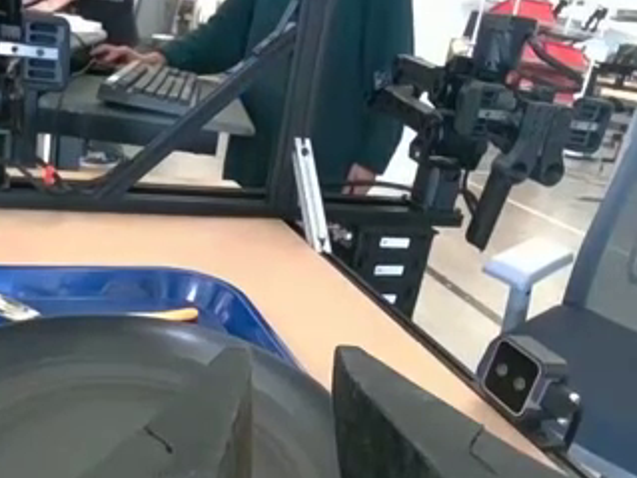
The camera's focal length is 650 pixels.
The distance between the lens and the point at x=358, y=207 is 880 millimetres.
Measured in 3D, the distance from the keyboard at pixel x=160, y=89 to the point at x=358, y=207 is 431 millimetres.
The keyboard at pixel x=160, y=89 sits 1079 millimetres from the camera.
The distance of the point at x=66, y=249 from the point at x=72, y=475 is about 329 millimetres.
Comparing the point at x=508, y=437 with the point at x=54, y=357, the object at greater depth is the point at x=508, y=437.
The picture puts the point at x=72, y=475 at a depth of 316 millimetres.
